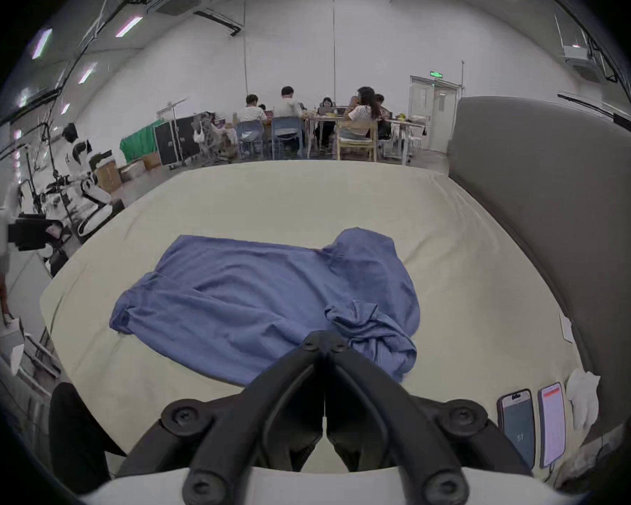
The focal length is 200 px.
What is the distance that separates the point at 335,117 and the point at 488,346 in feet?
11.492

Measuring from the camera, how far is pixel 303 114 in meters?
2.656

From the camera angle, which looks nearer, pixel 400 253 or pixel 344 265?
pixel 344 265

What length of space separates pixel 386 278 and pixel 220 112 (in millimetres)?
7321

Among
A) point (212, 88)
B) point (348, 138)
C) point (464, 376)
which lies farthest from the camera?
point (212, 88)

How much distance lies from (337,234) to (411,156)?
4.505 meters

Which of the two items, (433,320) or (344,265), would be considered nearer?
(433,320)

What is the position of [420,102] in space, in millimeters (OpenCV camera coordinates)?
(2949, -4287, 4175)

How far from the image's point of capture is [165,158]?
4.056m

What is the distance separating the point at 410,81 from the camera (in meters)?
3.774

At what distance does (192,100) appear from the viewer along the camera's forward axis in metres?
4.760

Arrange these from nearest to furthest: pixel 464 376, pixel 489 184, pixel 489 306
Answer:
1. pixel 464 376
2. pixel 489 306
3. pixel 489 184

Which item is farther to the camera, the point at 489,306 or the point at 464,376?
the point at 489,306

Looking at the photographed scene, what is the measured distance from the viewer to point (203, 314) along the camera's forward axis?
1.107ft

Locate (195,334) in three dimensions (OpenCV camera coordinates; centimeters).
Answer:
(-21.6, 14.5, 30.3)

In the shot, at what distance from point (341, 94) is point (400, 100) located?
1663mm

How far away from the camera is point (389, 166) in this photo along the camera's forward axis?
1.106m

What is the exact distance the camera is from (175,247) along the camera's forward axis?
51.3cm

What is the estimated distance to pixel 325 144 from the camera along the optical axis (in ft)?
12.977

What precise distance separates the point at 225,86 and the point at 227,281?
23.420 feet

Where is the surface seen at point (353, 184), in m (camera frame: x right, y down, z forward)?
(0.163, -0.295, 0.836)

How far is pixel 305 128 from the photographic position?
2.923 meters

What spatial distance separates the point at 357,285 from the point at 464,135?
3.567 feet
